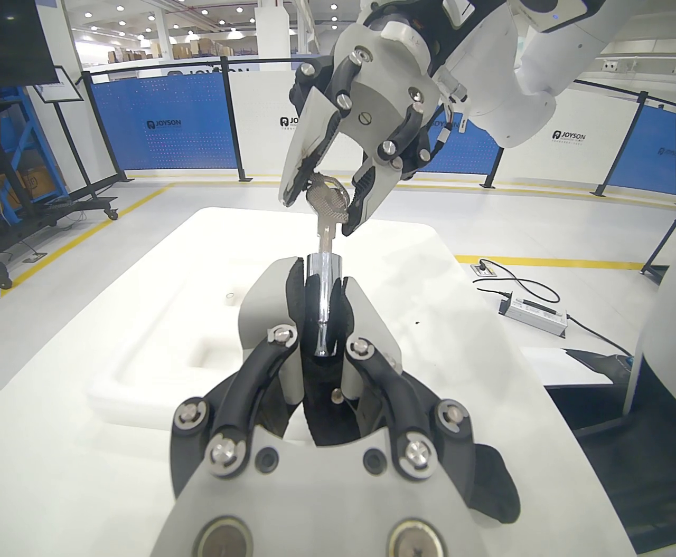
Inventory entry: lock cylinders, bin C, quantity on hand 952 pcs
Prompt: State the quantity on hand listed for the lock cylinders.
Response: 952 pcs

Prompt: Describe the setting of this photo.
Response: It's a bright, indoor industrial or lab space with a pale floor, yellow floor lines and blue and white barrier panels.

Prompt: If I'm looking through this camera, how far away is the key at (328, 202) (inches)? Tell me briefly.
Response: Depth: 5.4 inches.

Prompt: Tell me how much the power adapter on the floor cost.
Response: The photo doesn't show what it cost, so I can't tell.

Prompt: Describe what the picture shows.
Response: Two robotic grippers meet above a white table, one holding a key and the other a shiny silver cylinder, with branded barrier panels in the background.

